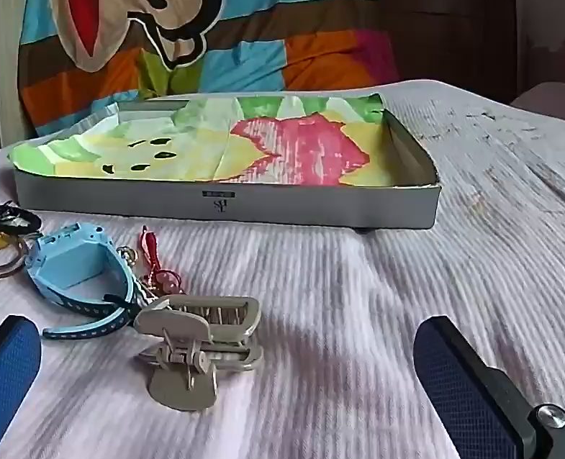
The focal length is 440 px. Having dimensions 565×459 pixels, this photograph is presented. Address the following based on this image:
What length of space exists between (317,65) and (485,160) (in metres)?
1.079

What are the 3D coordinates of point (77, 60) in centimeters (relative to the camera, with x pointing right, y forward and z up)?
(-67.3, 127.9, 55.9)

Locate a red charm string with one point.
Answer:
(155, 267)

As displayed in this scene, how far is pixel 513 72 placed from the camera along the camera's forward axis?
1.597m

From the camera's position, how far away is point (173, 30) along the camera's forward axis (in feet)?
4.668

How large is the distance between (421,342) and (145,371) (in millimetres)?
141

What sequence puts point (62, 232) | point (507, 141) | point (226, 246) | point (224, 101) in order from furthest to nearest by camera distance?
point (224, 101) → point (507, 141) → point (226, 246) → point (62, 232)

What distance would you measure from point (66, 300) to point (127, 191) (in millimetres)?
109

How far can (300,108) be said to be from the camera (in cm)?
52.1

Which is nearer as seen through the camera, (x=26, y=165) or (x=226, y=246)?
(x=226, y=246)

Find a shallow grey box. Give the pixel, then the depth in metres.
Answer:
(220,206), 0.317 metres

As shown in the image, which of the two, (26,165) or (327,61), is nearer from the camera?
(26,165)

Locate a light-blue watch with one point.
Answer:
(82,278)

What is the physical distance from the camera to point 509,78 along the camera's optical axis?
1.608m

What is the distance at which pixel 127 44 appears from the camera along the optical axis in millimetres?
1291

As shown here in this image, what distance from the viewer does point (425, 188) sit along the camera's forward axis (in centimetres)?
30.5

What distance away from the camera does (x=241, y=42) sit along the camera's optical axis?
139.9 cm

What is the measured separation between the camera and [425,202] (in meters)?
0.311

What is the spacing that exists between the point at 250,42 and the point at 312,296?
1.334 metres

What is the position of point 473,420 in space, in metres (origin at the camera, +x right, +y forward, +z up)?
(0.041, 0.082, -0.041)
